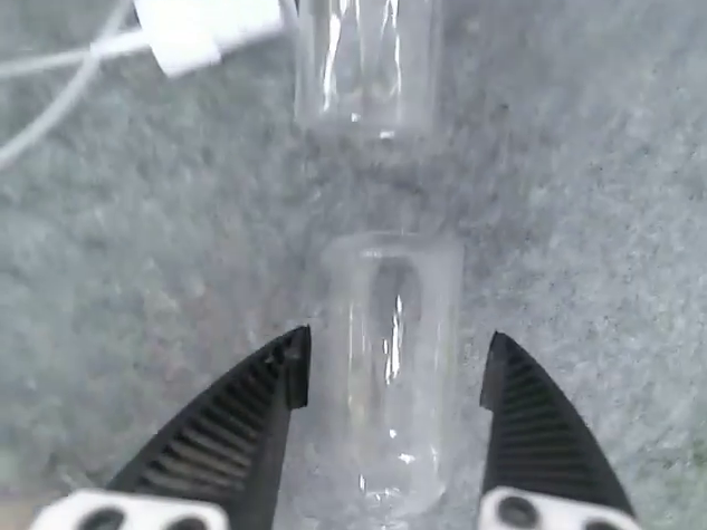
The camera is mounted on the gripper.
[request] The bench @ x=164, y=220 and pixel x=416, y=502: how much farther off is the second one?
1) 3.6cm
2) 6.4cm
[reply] 1)
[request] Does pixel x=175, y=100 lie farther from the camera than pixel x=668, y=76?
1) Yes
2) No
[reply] 2)
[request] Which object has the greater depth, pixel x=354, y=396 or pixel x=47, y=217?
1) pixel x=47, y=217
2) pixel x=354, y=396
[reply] 2)
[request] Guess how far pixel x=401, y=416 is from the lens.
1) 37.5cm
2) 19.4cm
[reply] 2)
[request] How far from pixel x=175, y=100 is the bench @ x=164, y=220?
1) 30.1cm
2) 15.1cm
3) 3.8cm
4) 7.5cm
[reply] 3)
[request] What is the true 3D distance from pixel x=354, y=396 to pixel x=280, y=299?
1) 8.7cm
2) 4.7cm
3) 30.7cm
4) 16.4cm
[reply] 2)
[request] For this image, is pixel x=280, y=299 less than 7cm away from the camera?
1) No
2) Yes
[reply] 1)
